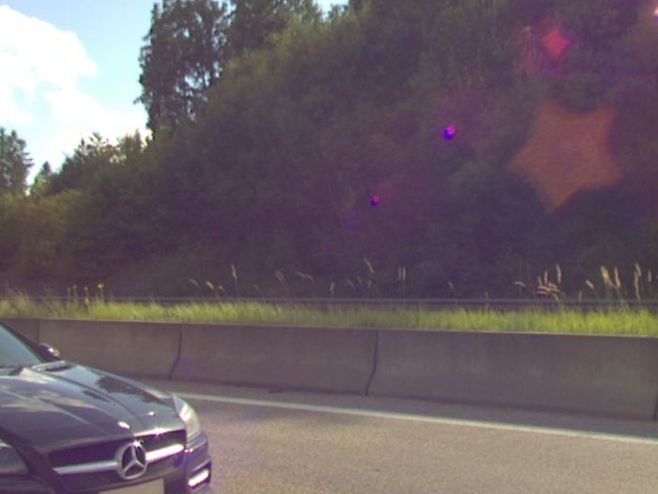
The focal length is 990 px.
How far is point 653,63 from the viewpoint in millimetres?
31611

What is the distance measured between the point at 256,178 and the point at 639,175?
17308 mm

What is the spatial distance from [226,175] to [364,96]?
8.41 meters

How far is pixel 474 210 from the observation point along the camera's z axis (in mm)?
40105

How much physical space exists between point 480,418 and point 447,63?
1104 inches

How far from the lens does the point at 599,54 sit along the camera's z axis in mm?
33664

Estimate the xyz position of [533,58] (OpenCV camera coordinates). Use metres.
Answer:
(6.72, -6.05, 33.24)

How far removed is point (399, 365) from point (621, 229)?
23345mm

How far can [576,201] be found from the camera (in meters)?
36.0

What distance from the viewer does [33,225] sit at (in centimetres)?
5616

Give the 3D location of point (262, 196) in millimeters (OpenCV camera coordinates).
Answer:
(-2802, -2035, 41145)

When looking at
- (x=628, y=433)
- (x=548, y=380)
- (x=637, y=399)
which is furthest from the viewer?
(x=548, y=380)

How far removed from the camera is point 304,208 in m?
40.1

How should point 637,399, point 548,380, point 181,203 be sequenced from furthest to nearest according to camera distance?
point 181,203 → point 548,380 → point 637,399

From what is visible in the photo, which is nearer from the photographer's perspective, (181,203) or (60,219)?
(181,203)

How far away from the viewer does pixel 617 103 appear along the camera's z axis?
3095 cm

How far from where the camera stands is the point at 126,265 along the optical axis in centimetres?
5216

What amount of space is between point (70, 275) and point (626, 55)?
32.8 m

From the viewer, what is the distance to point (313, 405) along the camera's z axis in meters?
11.3

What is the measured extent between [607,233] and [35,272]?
3492 centimetres

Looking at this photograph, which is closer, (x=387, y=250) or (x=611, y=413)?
(x=611, y=413)

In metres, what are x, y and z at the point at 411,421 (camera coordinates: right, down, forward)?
(0.83, 1.72, 10.08)

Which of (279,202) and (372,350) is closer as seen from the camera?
(372,350)
